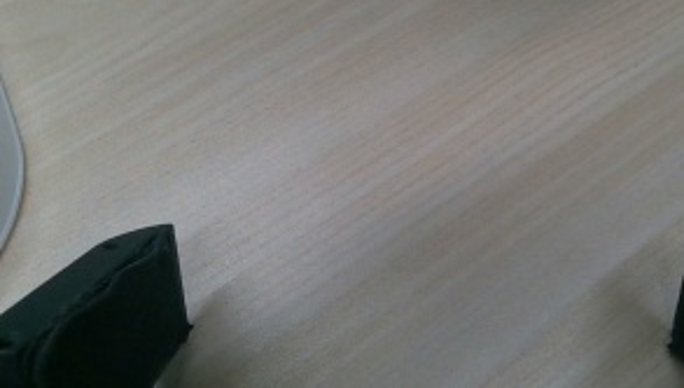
In the actual world, pixel (138,274) is how far from pixel (283,237)?
a: 0.9cm
b: 4.0cm
c: 2.0cm
d: 8.4cm
b
Depth of pixel (657,26) from the viewer?
a: 6.8cm
b: 48.9cm
c: 13.1cm
d: 25.3cm
c
Estimate how far from the lens pixel (138,274) is.
a: 15.7cm
b: 7.4cm
b
Which is farther away in this picture, pixel (227,19) or pixel (489,225)?
a: pixel (489,225)
b: pixel (227,19)
b
